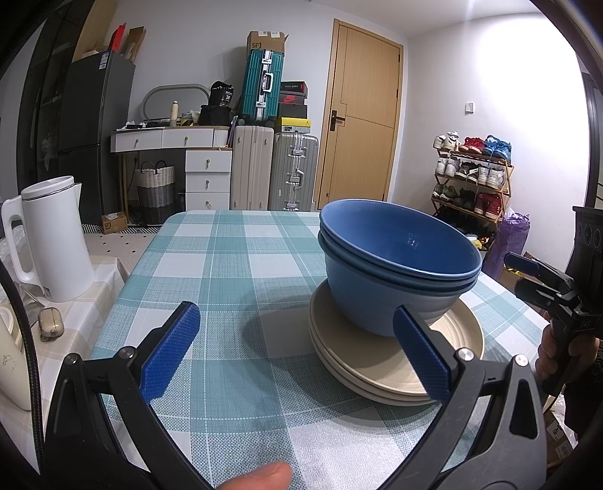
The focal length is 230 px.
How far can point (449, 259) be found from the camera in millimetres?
232

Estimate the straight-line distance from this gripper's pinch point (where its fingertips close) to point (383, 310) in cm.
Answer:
10.3

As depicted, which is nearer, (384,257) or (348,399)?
(348,399)

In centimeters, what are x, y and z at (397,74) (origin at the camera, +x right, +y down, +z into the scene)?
(139.8, -220.6, 236.3)

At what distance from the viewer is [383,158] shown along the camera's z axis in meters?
2.829

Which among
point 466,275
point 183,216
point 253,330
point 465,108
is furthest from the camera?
point 465,108

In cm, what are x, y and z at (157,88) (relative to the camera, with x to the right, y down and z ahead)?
(-146.0, -156.0, 176.4)

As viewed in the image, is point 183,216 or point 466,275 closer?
point 466,275

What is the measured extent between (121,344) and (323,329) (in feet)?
0.781

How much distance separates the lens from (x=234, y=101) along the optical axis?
2051 millimetres

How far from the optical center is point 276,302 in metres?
0.323

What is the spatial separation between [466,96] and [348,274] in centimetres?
274.9

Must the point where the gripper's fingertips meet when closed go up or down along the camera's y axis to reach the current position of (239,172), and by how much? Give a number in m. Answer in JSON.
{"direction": "up", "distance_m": 0.581}

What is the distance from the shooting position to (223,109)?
5.707 feet

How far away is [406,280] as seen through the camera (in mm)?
163

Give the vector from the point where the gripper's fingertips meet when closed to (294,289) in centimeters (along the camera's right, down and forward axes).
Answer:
(0.0, 5.0, 23.0)

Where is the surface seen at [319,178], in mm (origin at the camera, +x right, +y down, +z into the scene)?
(295, -696, 2731)

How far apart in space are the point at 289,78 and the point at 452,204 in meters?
2.145

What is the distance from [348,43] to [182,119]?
7.155ft

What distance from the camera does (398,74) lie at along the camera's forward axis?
7.758ft

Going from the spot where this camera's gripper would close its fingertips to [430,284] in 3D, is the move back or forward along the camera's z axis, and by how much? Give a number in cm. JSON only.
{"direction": "forward", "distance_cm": 2.8}

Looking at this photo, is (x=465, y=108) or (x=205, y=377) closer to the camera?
(x=205, y=377)

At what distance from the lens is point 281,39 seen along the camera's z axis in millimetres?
1650

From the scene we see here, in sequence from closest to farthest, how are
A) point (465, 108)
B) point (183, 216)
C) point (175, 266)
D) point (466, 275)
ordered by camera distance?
point (466, 275), point (175, 266), point (183, 216), point (465, 108)

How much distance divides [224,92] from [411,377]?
2.184 meters

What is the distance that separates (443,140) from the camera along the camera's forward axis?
1.801 m

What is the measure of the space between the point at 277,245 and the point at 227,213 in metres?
0.260
